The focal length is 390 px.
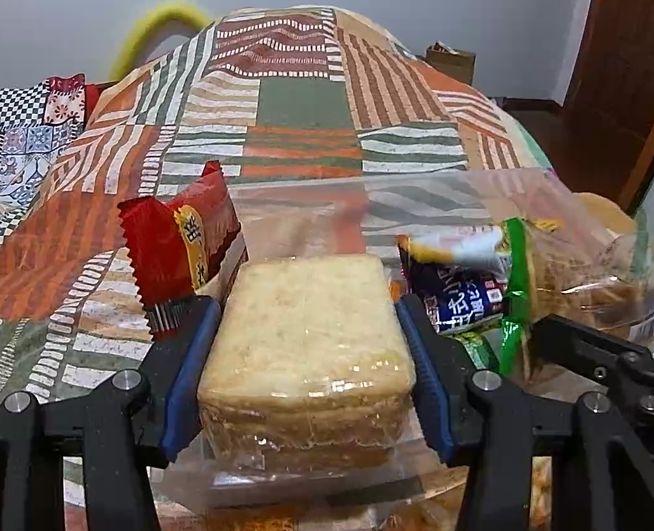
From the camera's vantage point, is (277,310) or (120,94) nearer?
(277,310)

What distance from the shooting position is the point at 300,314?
113mm

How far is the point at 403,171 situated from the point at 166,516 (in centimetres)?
33.6

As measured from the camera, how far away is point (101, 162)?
336 mm

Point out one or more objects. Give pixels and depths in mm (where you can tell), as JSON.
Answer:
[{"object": "patchwork quilt", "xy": [65, 240], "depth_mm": 286}, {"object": "see-through bin", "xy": [308, 200]}, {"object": "dark blue packet", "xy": [454, 284], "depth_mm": 203}, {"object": "red packet", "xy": [180, 247], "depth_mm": 116}]

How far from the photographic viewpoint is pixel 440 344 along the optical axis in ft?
0.312

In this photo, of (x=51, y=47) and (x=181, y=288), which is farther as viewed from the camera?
(x=51, y=47)

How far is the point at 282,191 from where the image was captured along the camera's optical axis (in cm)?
32.9

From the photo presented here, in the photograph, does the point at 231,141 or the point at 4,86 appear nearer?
the point at 231,141

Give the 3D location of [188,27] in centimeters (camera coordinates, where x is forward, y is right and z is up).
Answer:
(116.4, -50.2, 84.8)

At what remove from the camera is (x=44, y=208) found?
30.5 centimetres

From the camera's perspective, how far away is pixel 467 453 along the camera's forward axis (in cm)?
6.8

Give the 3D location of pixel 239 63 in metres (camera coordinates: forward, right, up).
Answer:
(0.453, -0.114, 0.261)

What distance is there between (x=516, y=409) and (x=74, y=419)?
0.090 metres

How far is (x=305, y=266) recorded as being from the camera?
0.444 feet

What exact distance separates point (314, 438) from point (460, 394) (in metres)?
0.037

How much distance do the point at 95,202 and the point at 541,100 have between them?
2403 mm

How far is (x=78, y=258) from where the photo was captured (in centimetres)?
26.2
